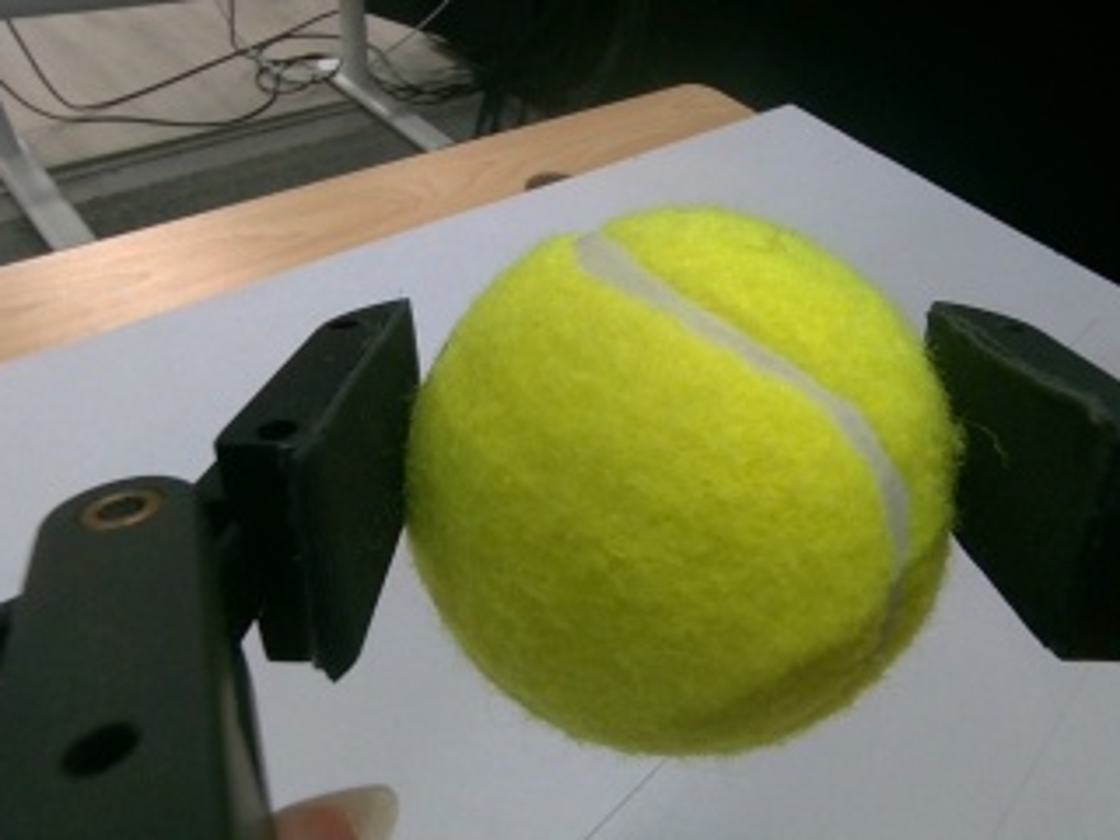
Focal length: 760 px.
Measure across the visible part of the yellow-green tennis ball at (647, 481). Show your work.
Actual size ≈ 6.5 cm
Endpoints: (411, 481), (950, 481)
Size in the image = 950 - 411 = 539 px
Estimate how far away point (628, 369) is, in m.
0.080
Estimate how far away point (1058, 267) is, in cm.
54.7
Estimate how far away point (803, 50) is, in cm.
125.7
